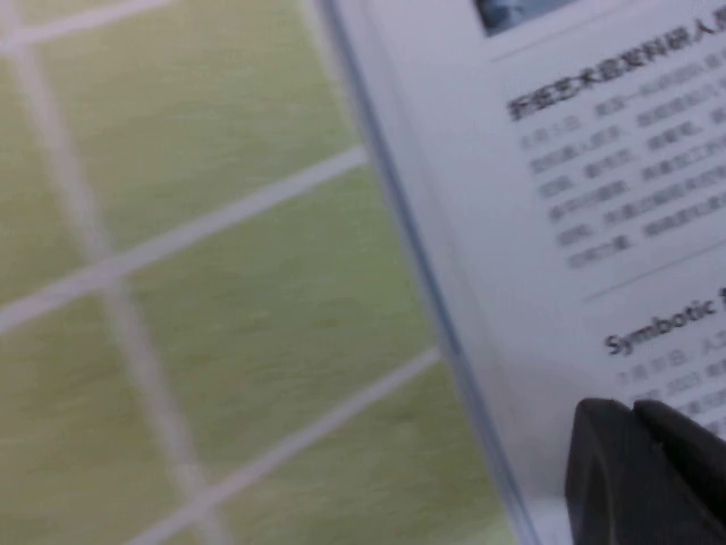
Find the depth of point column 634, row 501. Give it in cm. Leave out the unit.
8.0

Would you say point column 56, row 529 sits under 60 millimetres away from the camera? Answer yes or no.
no

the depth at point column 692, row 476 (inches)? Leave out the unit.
3.5

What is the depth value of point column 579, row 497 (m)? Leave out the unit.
0.109

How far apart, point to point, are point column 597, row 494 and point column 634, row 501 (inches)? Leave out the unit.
0.7

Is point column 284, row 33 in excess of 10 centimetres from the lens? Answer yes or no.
yes

